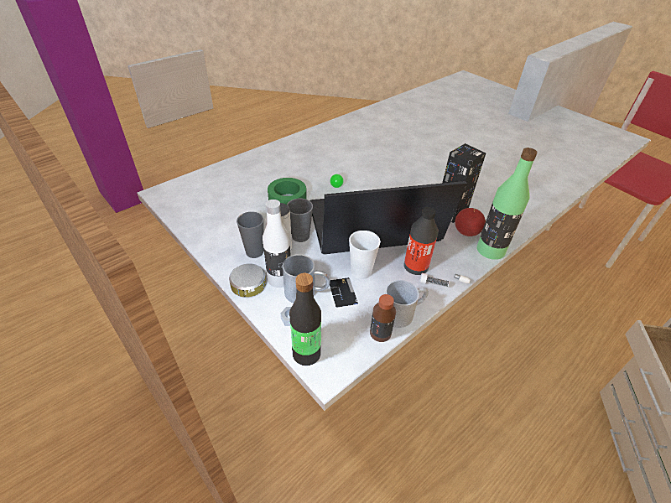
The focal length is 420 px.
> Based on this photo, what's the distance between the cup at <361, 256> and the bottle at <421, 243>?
14.6 cm
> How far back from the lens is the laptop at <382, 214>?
100.9 cm
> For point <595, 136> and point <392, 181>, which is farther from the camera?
Point <595, 136>
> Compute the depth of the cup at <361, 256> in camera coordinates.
97.4 cm
